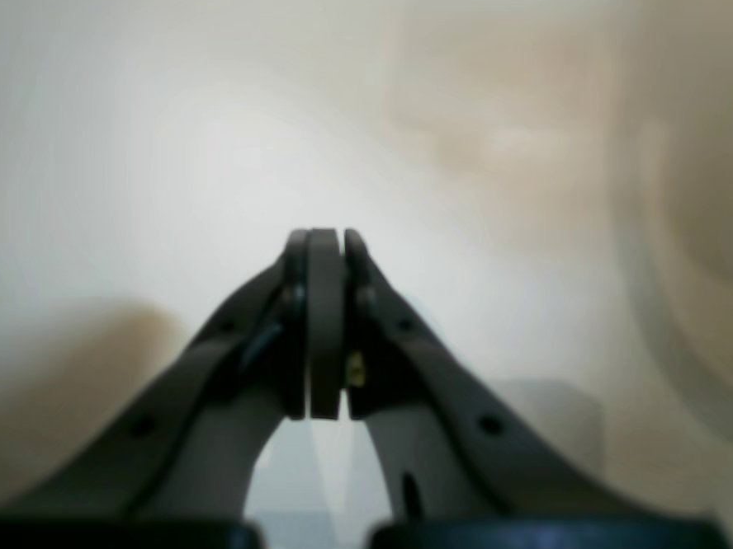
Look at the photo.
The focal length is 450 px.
**Question:** How far away does the point at x=357, y=256 sit from the point where this was shot? Report lengths in inches. Just the number.
**Answer:** 4.1

**Question:** is the point at x=131, y=29 further away than 3.2 inches from cam
Yes or no?
**Answer:** yes

**Question:** How far do you reckon the point at x=98, y=40 is from the point at x=638, y=220? Report lengths in inches. Just the number.
**Answer:** 9.3

**Question:** Which sits in front relative to the camera, the point at x=297, y=290 or the point at x=638, y=220?
**Answer:** point at x=297, y=290

**Question:** How far does the point at x=579, y=422 sit from the point at x=297, y=290? Report lengths in inches. Just the number.
**Answer:** 5.4

**Question:** the camera and the point at x=704, y=377 less than 4 inches apart? Yes or no?
**Answer:** no

